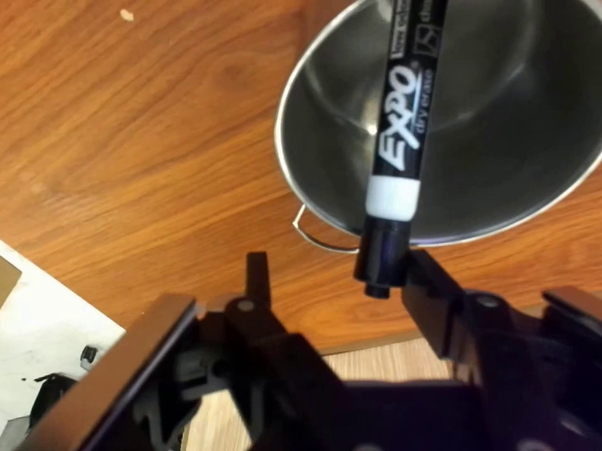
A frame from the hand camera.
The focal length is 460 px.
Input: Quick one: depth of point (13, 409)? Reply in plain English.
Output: The range from the camera to point (13, 409) is 231.8 cm.
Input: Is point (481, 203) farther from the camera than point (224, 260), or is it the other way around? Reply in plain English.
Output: In this photo, of point (481, 203) and point (224, 260), the more distant one is point (224, 260).
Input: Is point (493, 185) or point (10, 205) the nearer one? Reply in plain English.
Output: Looking at point (493, 185) and point (10, 205), the camera sits closer to point (493, 185).
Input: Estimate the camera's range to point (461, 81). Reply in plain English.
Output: The distance between the lens and point (461, 81) is 19.4 cm.
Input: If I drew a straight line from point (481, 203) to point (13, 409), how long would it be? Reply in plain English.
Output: The segment joining point (481, 203) and point (13, 409) has a length of 284.7 cm.
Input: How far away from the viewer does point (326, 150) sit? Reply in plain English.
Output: The distance between the lens and point (326, 150) is 18.6 cm.
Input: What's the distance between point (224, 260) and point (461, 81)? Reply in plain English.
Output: Point (461, 81) lies at a distance from point (224, 260) of about 17.0 cm.
